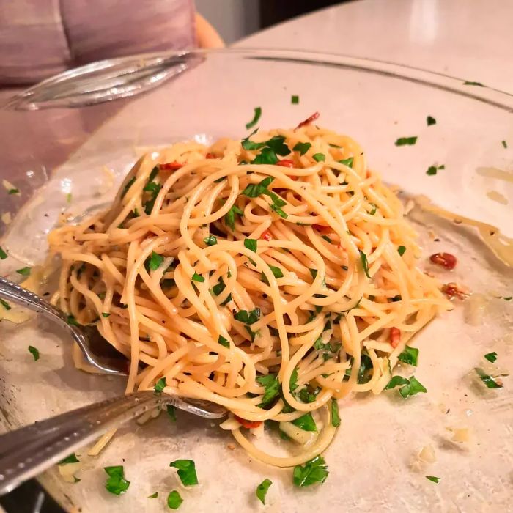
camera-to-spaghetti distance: 0.332 m
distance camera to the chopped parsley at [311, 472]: 0.310 m
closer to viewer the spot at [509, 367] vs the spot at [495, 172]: the spot at [509, 367]
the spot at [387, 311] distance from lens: 0.349 m
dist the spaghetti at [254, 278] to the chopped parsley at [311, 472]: 0.078 m
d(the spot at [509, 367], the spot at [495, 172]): 0.110 m
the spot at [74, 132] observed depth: 0.434 m
